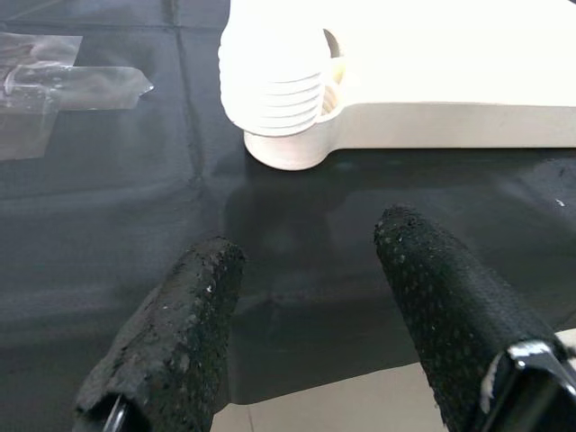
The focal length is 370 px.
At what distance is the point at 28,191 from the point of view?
19.4 centimetres

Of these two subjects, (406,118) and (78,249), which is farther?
(406,118)

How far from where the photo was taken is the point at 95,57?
28.9 centimetres

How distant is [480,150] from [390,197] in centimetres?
9.8

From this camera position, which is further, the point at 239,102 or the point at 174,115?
the point at 174,115

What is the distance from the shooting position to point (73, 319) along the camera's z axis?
0.533 ft

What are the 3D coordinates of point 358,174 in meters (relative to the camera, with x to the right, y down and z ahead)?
(0.043, -0.027, 0.237)

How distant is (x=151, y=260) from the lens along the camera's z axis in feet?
0.586

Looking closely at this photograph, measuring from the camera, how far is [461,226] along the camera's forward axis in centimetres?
22.0

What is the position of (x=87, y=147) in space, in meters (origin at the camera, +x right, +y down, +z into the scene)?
(-0.124, -0.042, 0.222)

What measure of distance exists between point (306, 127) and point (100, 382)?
6.49 inches

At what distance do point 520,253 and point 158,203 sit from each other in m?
0.216

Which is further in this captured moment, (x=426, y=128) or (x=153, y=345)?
(x=426, y=128)

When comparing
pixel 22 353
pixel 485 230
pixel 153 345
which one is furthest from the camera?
pixel 485 230

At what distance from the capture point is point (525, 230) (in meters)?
0.226

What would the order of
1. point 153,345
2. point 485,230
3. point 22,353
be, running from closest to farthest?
point 153,345
point 22,353
point 485,230

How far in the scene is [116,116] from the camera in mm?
244

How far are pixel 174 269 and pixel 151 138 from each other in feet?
0.593

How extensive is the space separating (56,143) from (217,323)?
0.203 m

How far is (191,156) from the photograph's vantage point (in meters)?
0.228

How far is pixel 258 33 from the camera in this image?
0.162m

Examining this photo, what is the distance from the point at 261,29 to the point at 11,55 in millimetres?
230

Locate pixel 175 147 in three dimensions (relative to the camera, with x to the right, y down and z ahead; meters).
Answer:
(-0.073, -0.044, 0.232)
